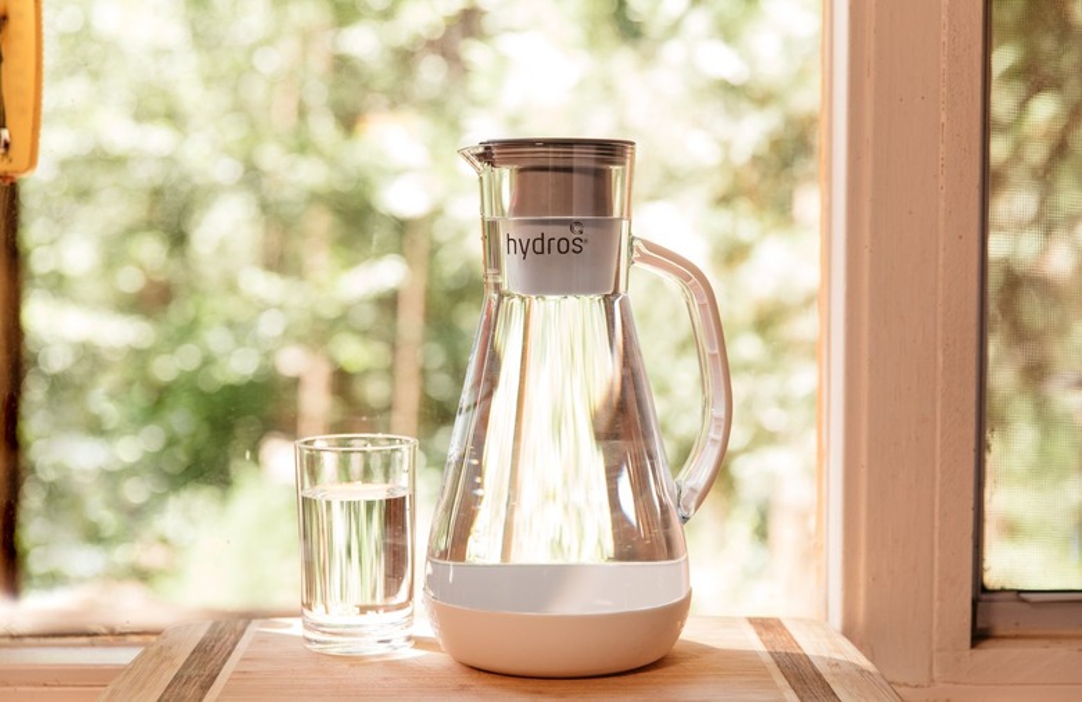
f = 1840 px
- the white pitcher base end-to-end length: 120 millimeters
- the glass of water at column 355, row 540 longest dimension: 119 millimeters
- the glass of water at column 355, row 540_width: 60 millimeters
